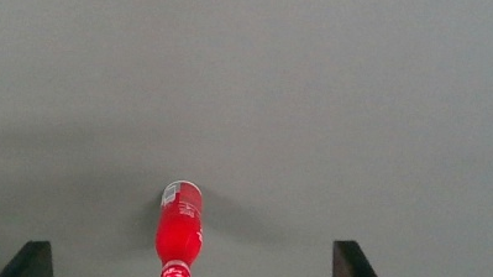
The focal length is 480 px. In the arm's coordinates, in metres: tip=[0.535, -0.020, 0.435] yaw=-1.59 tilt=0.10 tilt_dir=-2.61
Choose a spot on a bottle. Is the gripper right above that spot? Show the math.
Bottle: at (179, 231)
Going straight down, the gripper lands at: (191, 54)
Gap right in the image ≈ -0.018 m
Gap up in the image ≈ -0.171 m
Image right, in the arm's axes = (cos(yaw), sin(yaw)) = (cos(-1.59), sin(-1.59)) = (-0.019, -1.000)
Image up, in the arm's axes = (-sin(yaw), cos(yaw)) = (1.000, -0.019)
Move = gap right * image right + gap up * image up = -0.018 * (-0.019, -1.000) + (-0.171) * (1.000, -0.019) = (-0.171, 0.021) m
New position = tip + move = (0.535, -0.020) + (-0.171, 0.021) = (0.364, 0.001) m
Length of the move = sqrt((-0.171)^2 + 0.021^2) = 0.172 m
Lined up (within 0.02 m)? 0.172 >= 0.02, so no
